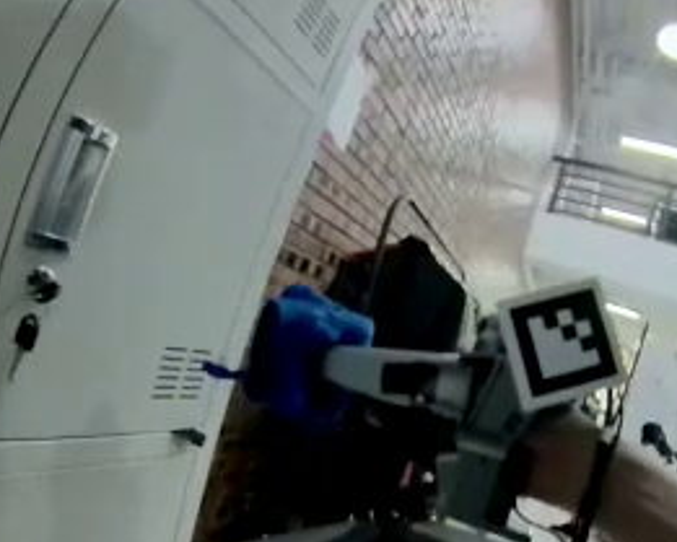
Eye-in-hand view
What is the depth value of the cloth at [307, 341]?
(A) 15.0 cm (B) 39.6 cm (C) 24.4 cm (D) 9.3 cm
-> C
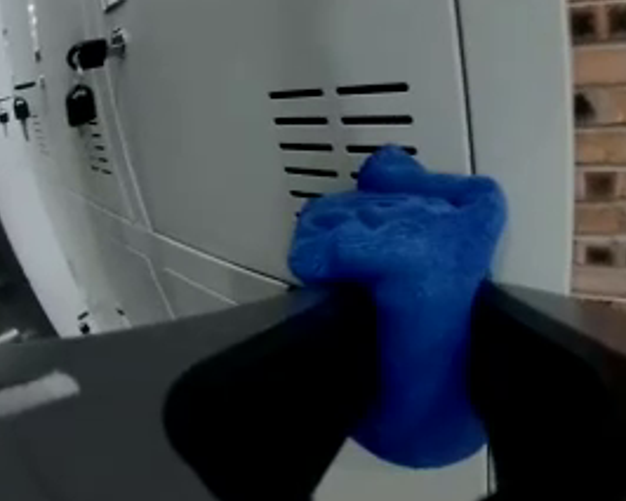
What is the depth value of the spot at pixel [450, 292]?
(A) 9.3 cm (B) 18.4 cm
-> A
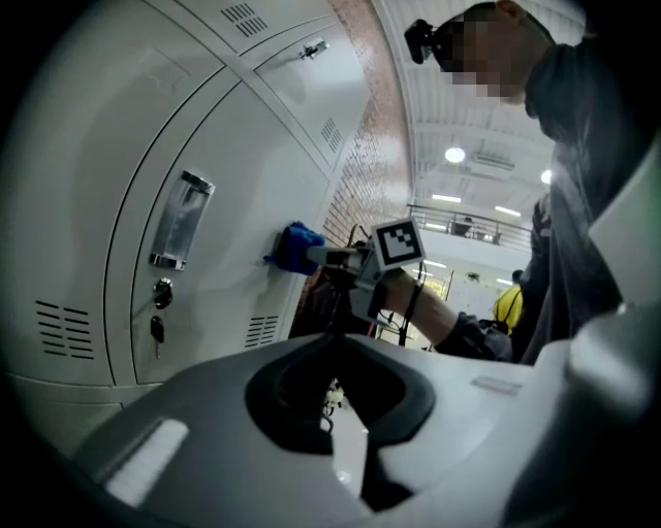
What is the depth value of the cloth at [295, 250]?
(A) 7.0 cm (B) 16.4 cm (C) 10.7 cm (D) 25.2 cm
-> D
